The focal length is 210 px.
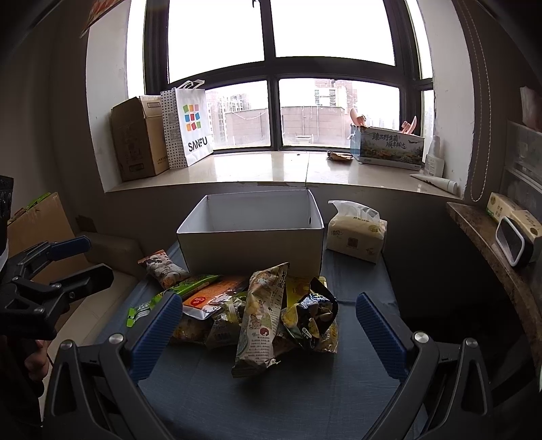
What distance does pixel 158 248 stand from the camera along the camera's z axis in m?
0.852

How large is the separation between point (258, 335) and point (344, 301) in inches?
7.82

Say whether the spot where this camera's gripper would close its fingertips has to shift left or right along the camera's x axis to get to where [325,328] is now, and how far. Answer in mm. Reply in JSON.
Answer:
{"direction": "right", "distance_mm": 82}

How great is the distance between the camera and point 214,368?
0.269 metres

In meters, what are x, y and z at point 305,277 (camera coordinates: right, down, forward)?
(0.081, 0.091, 0.429)

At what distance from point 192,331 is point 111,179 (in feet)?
2.993

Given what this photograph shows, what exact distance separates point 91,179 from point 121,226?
12.06 inches

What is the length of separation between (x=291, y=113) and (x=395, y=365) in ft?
3.764

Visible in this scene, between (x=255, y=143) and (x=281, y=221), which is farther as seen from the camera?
(x=255, y=143)

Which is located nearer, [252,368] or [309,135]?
[252,368]

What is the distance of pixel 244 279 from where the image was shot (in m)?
0.384

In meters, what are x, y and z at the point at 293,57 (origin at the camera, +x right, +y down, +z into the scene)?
(0.131, -0.890, 0.764)

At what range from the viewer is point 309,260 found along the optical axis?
40.8 centimetres

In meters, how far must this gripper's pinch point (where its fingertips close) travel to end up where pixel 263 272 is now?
0.194

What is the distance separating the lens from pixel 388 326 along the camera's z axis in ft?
0.243

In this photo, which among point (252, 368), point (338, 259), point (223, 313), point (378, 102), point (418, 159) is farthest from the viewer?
point (378, 102)

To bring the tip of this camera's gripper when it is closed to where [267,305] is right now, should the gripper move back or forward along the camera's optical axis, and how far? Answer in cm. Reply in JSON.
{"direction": "forward", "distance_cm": 17.0}

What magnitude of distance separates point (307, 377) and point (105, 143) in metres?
1.151

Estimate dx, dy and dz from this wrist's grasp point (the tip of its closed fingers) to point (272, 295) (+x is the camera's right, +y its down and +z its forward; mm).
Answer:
(7, 58, 183)

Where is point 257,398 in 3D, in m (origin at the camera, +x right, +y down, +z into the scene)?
(-0.014, 0.230, 0.225)

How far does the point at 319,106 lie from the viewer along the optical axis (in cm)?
91.8

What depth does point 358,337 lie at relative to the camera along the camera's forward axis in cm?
29.4

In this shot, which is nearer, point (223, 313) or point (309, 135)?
point (223, 313)

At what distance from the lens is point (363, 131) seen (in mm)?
697

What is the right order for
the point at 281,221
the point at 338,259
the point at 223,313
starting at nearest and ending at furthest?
the point at 223,313, the point at 338,259, the point at 281,221

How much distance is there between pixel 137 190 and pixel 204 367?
0.726 m

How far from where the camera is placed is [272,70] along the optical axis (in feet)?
2.717
